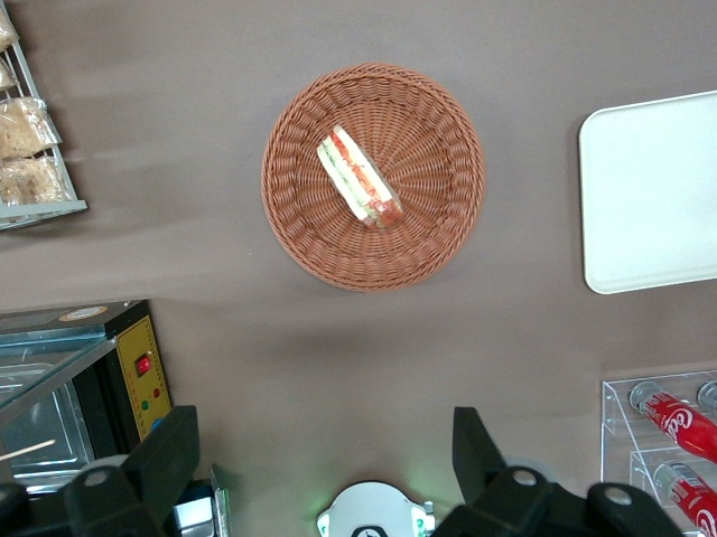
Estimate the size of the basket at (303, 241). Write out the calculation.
Actual span ≈ 29.3 cm
Edge pixels: (293, 258), (453, 98)
Apparent span = √((453 - 293)² + (258 - 98)²) = 226 px
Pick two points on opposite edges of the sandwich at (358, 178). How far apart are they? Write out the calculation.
Actual span ≈ 5.2 cm
Edge pixels: (339, 193), (374, 167)
Apparent span = √((374 - 339)² + (193 - 167)²) = 44 px
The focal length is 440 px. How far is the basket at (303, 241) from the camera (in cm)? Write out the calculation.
Depth = focal length · actual span / apparent span = 440 · 29.3 / 226 = 57.0 cm
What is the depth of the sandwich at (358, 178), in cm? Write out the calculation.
Depth = focal length · actual span / apparent span = 440 · 5.2 / 44 = 52.0 cm
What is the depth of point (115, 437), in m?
0.580
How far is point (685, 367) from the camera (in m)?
0.682
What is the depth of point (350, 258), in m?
0.629
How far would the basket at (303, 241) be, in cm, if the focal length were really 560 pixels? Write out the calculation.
Depth = focal length · actual span / apparent span = 560 · 29.3 / 226 = 72.6 cm
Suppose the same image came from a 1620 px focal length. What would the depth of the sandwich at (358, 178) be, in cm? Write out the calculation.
Depth = focal length · actual span / apparent span = 1620 · 5.2 / 44 = 191.5 cm
